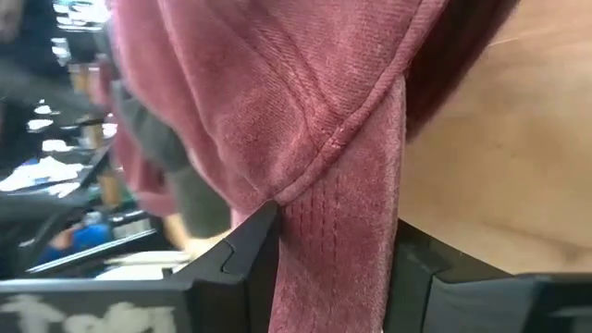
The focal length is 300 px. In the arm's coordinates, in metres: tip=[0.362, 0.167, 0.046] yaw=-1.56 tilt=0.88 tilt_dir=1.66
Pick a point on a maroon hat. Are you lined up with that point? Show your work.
Maroon hat: pixel (338, 213)
Going straight down, the gripper lands at: (323, 217)
Gap right in the picture: about 0.016 m
Gap up in the picture: about 0.014 m
Picture right, in the arm's axes = (cos(yaw), sin(yaw)) = (cos(-1.56), sin(-1.56)) = (0.011, -1.000)
Picture up, in the arm's axes = (-sin(yaw), cos(yaw)) = (1.000, 0.011)
Move = gap right * picture right + gap up * picture up = 0.016 * (0.011, -1.000) + 0.014 * (1.000, 0.011) = (0.014, -0.016) m
Goal = tip + move = (0.362, 0.167) + (0.014, -0.016) = (0.376, 0.151) m
Distance to move = sqrt(0.014^2 + (-0.016)^2) = 0.021 m
Lined up (within 0.02 m)? 0.021 >= 0.02, so no
